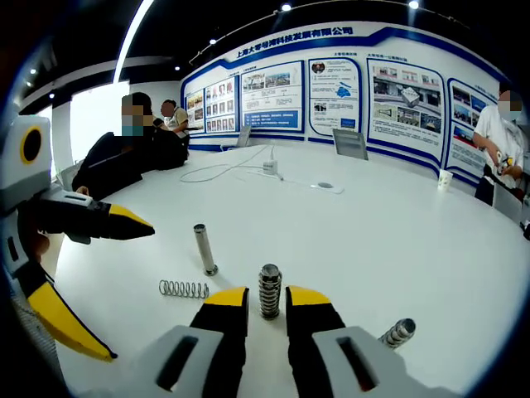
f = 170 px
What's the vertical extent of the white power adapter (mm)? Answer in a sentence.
It's 39 millimeters tall.
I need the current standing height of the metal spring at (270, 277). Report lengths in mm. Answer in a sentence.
I'd say 59 millimeters.
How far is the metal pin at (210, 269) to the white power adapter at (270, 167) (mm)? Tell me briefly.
Estimated: 364 millimeters.
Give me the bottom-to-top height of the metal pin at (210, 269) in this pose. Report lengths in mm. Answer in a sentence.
I'd say 58 millimeters.
